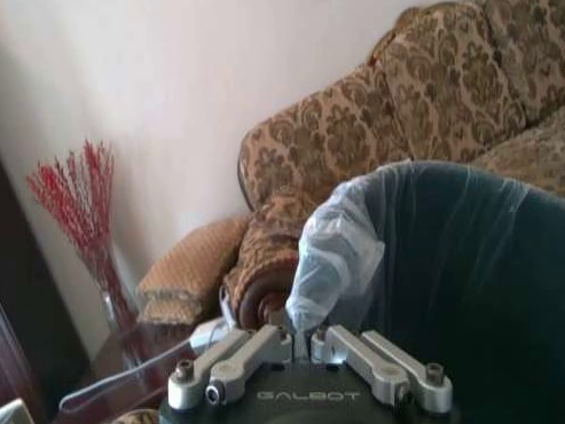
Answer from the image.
| more distant of the spot at pixel 54,260 / the spot at pixel 342,123 | the spot at pixel 54,260 |
| the spot at pixel 122,185 camera range | 1.99m |
| direct distance the spot at pixel 122,185–the spot at pixel 554,173 | 1.92m |
| farthest of the spot at pixel 554,173 and the spot at pixel 77,204 | the spot at pixel 77,204 |
| camera-to-spot at pixel 336,31 distance | 1.96m |
| camera-to-spot at pixel 73,123 distance | 1.94m |
